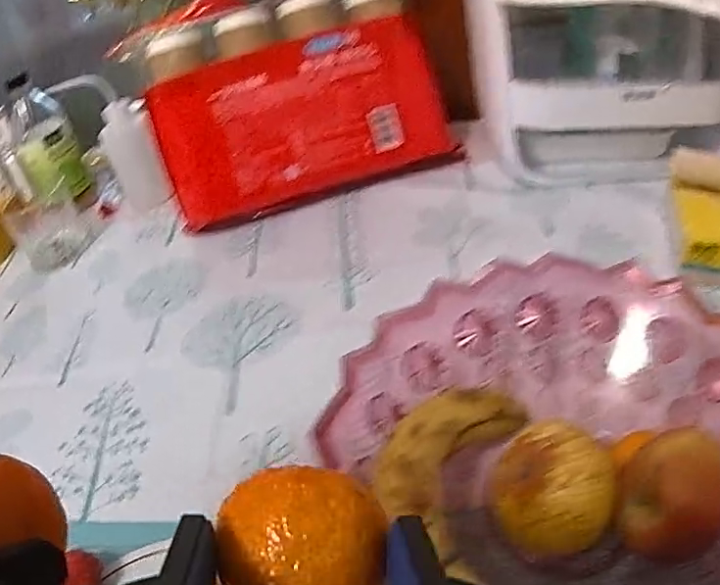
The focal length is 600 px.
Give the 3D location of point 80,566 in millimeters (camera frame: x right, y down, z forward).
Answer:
(-165, 160, 300)

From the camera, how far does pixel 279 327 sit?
0.47 metres

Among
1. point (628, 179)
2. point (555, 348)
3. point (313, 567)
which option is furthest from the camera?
point (628, 179)

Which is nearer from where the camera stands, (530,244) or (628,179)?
(530,244)

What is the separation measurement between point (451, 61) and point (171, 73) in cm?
31.9

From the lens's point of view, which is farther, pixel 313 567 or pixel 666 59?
pixel 666 59

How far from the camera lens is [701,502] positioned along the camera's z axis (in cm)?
23.4

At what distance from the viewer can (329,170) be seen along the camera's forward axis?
57.9 centimetres

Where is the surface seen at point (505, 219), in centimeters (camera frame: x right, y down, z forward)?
(13.4, -6.9, 53.8)

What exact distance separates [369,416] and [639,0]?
386 mm

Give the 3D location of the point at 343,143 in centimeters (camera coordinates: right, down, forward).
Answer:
(-1.4, -14.6, 57.3)

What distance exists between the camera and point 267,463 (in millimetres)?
375

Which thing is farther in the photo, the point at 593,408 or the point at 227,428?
the point at 227,428

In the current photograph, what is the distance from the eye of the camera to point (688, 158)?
1.381 ft

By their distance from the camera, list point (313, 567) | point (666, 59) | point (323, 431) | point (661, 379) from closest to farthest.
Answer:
1. point (313, 567)
2. point (323, 431)
3. point (661, 379)
4. point (666, 59)

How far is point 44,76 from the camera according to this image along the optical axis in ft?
2.28

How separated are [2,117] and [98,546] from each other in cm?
64.2

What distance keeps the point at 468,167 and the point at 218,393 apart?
355 millimetres

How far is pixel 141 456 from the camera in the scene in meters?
0.39

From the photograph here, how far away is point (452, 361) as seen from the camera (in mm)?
368

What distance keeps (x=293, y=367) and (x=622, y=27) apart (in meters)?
0.41

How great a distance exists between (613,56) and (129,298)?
1.647ft

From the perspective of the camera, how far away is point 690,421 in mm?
320
